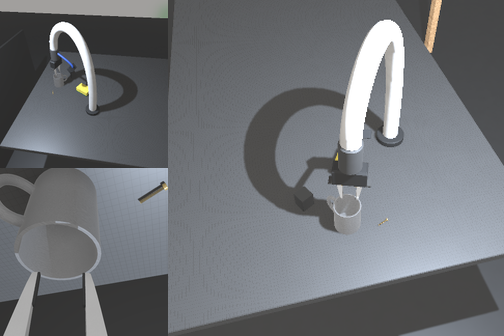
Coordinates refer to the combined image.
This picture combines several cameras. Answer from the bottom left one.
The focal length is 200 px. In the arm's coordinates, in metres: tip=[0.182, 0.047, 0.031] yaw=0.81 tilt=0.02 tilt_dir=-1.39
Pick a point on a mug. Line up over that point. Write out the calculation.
Mug: pixel (53, 206)
Spot straight below the gripper: (69, 194)
Gap right in the picture ≈ -0.008 m
Gap up in the picture ≈ 0.031 m (measured in the arm's xy plane; from this camera angle, the point appears below the landing spot)
Picture right, in the arm's axes = (cos(yaw), sin(yaw)) = (cos(0.81), sin(0.81)) = (0.689, 0.724)
Picture up, in the arm's axes = (-sin(yaw), cos(yaw)) = (-0.724, 0.689)
Move = gap right × picture right + gap up × picture up = -0.008 × (0.689, 0.724) + 0.031 × (-0.724, 0.689) = (-0.028, 0.016) m
New position = tip + move = (0.182, 0.047) + (-0.028, 0.016) = (0.154, 0.063) m
Length of the move = √((-0.028)² + 0.016²) = 0.032 m
Lined up before moving (within 0.02 m)? 0.032 ≥ 0.02, so no
